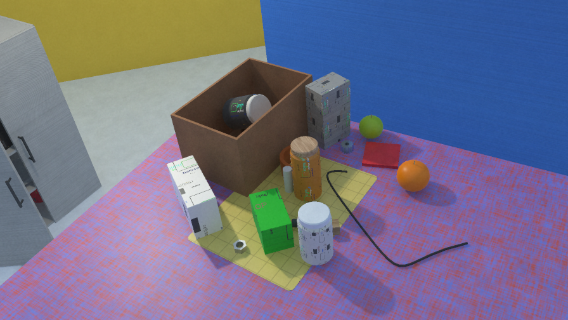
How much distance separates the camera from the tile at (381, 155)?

1.28 m

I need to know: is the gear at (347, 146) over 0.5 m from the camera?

yes

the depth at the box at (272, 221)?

1.05 m

